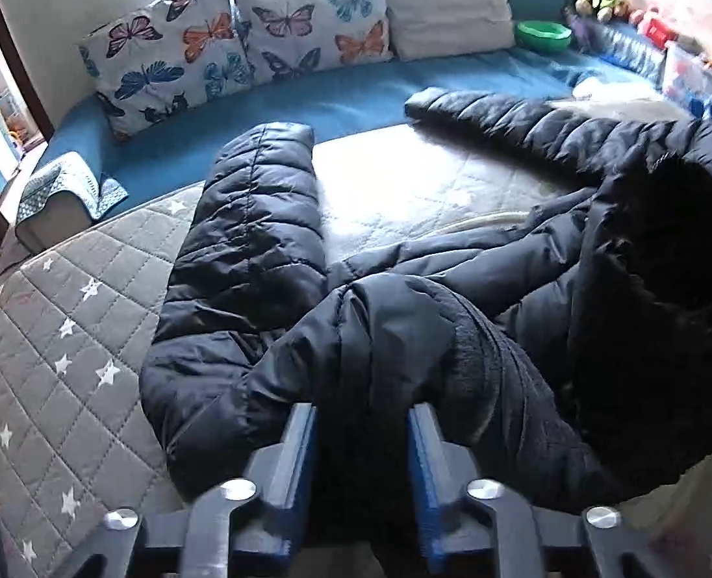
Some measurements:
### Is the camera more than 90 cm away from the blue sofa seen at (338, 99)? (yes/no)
Yes.

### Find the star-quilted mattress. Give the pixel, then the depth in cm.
(58, 352), 33 cm

